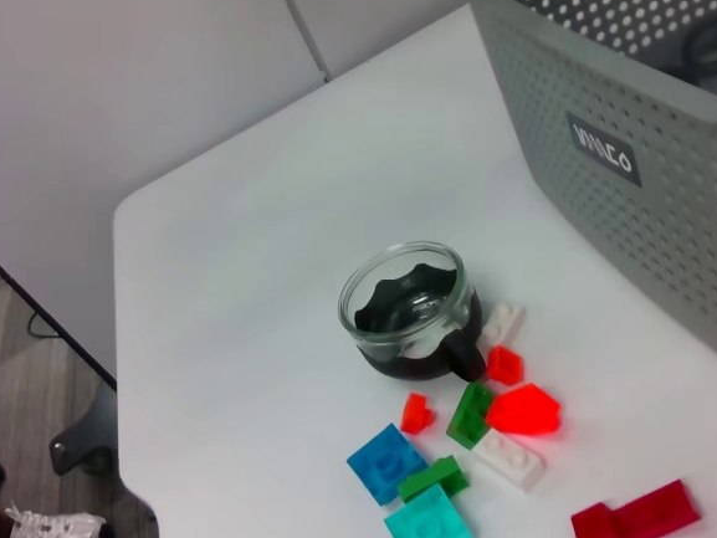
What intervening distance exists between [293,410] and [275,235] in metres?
0.193

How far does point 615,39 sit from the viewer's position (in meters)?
0.508

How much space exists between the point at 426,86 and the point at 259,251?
0.220 metres

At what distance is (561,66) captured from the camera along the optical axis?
0.332 meters

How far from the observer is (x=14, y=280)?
813 mm

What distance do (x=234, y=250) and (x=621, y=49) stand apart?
12.88 inches

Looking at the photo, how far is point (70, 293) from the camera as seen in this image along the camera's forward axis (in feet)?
2.713

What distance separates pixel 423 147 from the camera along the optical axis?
1.990 feet

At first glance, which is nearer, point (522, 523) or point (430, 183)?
point (522, 523)

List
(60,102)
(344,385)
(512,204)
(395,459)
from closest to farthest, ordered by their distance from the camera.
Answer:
(395,459) < (344,385) < (512,204) < (60,102)

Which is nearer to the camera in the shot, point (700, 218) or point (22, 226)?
point (700, 218)

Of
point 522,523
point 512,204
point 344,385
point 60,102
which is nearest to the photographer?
point 522,523

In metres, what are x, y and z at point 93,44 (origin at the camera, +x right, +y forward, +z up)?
(-0.237, 0.692, 0.202)

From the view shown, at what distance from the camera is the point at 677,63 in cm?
52.0

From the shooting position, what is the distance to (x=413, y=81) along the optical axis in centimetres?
69.7

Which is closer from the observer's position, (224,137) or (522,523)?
(522,523)

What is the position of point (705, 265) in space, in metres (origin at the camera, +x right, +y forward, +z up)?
(0.142, 0.308, 0.001)

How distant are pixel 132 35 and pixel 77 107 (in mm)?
87

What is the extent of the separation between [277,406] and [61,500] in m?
1.401

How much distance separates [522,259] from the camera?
1.520 feet

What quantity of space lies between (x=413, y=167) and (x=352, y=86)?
189 mm

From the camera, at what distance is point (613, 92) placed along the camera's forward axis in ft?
0.981

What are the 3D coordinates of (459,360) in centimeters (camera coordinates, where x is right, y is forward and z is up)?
(5.3, 39.2, -4.8)
